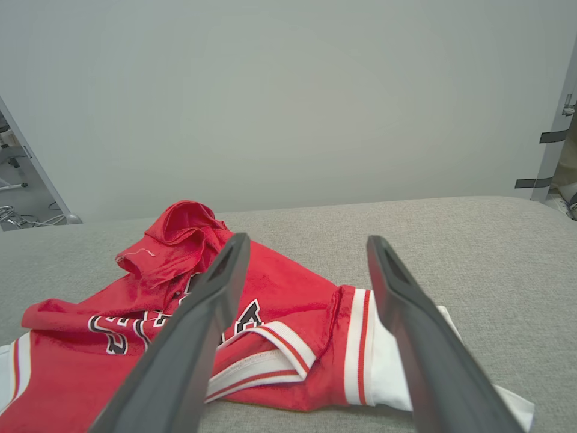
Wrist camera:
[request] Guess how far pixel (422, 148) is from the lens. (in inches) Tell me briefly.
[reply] The estimated depth of pixel (422, 148) from the camera is 22.3 inches.
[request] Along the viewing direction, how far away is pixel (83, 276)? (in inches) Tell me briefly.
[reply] Along the camera's viewing axis, pixel (83, 276) is 14.6 inches out.
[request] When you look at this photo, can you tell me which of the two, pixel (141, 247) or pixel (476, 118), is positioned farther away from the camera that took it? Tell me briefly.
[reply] Out of pixel (141, 247) and pixel (476, 118), the one further from the camera is pixel (476, 118).
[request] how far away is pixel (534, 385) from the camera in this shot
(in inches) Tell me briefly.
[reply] Pixel (534, 385) sits 7.6 inches from the camera.
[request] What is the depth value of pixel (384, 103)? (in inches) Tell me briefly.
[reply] The estimated depth of pixel (384, 103) from the camera is 21.1 inches.
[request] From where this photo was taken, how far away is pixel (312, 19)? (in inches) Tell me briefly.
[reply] In camera coordinates, pixel (312, 19) has a depth of 19.2 inches.
